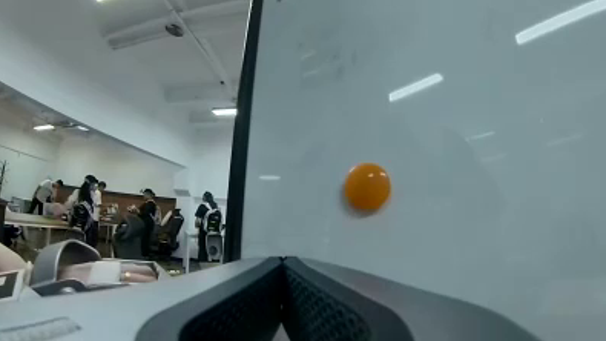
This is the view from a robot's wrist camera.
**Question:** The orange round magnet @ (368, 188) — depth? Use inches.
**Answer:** About 5.9 inches.

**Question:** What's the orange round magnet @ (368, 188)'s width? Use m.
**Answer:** I'd say 0.032 metres.

